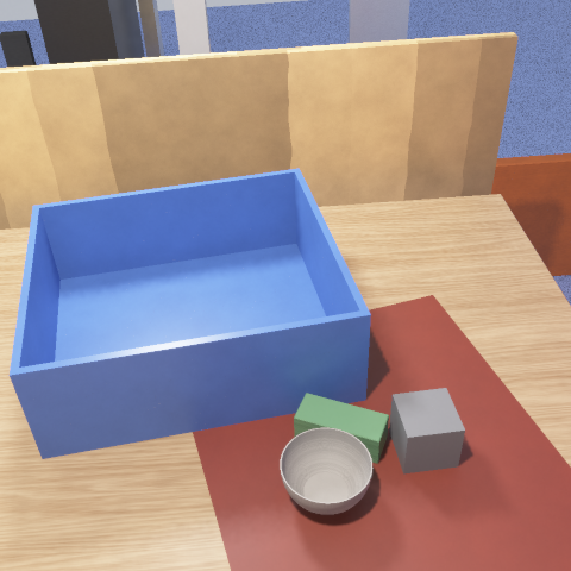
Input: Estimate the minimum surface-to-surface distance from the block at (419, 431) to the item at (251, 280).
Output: About 1.8 in
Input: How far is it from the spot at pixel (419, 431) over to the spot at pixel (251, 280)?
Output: About 13.4 in
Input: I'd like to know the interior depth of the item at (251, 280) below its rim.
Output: About 4.4 in
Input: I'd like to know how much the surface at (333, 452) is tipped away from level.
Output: About 60°
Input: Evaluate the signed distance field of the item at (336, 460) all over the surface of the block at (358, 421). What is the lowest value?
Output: About 0.3 in
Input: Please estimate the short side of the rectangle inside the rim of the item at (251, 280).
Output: About 11.3 in
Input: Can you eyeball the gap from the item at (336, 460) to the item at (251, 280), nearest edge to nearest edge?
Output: About 2.4 in
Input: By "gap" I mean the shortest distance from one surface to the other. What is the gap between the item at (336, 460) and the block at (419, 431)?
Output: About 1.4 in
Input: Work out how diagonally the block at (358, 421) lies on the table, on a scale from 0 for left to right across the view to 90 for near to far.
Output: About 21°
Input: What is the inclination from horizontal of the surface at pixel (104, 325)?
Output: About 0°
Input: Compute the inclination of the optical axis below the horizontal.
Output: About 38°
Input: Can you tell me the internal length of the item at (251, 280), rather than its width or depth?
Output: About 12.8 in
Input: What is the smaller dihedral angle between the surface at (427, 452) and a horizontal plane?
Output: About 90°
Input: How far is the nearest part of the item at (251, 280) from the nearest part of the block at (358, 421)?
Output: About 0.2 in
